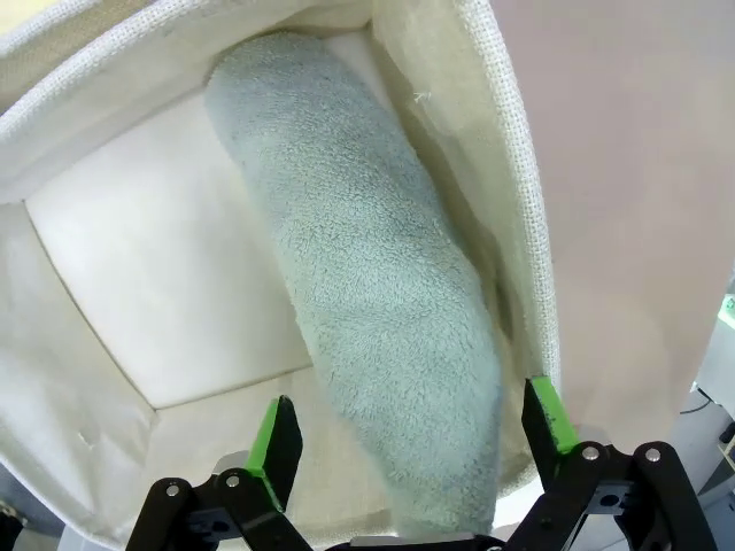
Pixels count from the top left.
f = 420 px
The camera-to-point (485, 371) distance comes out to 0.13 m.
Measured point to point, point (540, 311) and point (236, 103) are 0.15 m apart.
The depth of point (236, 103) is 0.17 m.
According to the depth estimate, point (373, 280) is 0.13 m from the camera.
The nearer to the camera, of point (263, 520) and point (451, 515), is point (263, 520).
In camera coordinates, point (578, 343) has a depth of 0.32 m.
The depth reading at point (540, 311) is 0.12 m.
